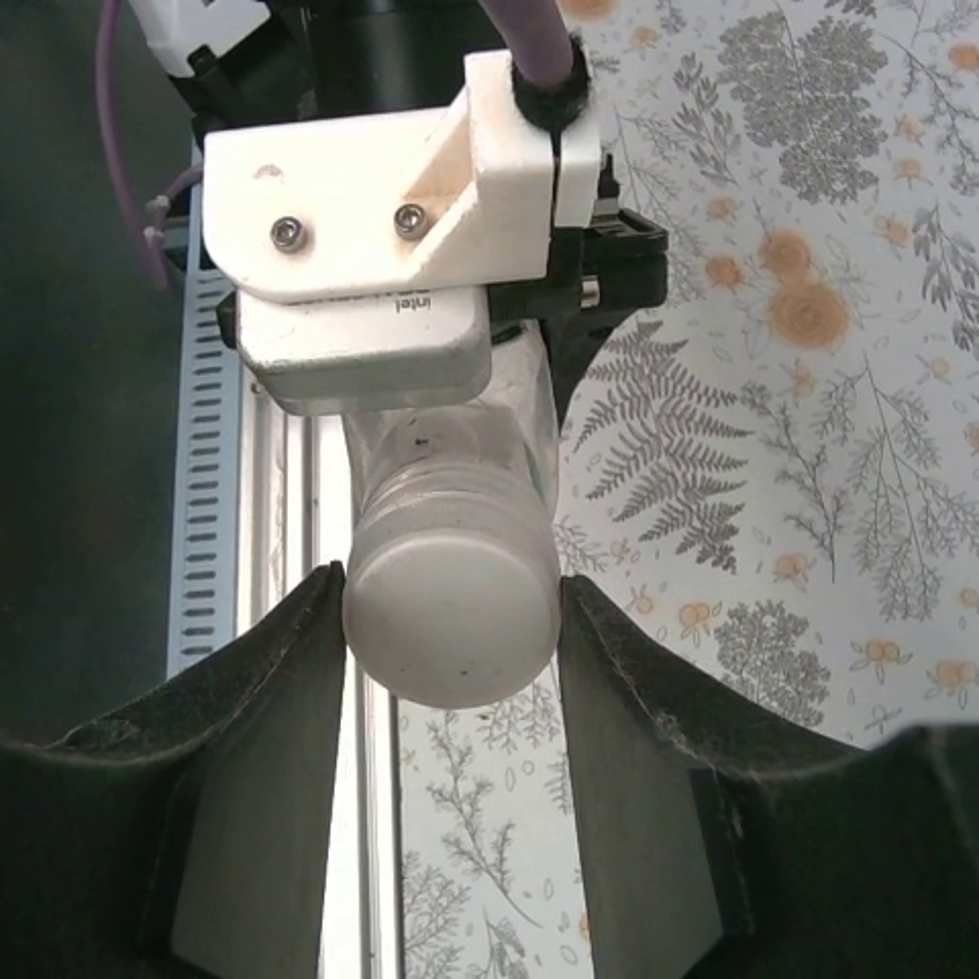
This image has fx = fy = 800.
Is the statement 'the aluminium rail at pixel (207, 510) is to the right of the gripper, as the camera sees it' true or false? false
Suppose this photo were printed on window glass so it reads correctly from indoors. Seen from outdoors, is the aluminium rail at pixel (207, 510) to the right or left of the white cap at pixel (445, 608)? right
